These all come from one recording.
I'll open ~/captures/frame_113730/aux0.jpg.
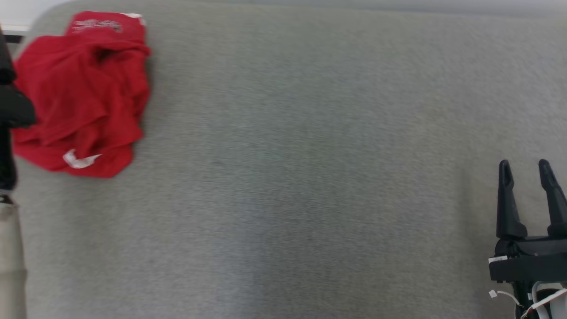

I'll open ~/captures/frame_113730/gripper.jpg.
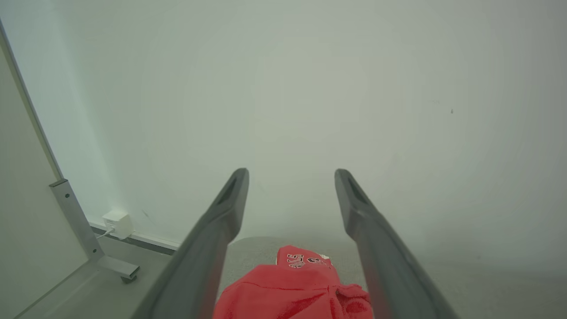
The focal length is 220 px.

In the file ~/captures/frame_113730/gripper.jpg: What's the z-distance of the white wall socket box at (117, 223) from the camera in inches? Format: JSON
{"answer_in": 30.9}

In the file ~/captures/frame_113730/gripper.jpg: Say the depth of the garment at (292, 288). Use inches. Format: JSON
{"answer_in": 8.0}

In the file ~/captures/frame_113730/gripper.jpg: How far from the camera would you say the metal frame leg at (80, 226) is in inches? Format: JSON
{"answer_in": 26.3}

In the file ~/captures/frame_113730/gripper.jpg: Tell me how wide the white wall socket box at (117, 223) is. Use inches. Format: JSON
{"answer_in": 3.8}

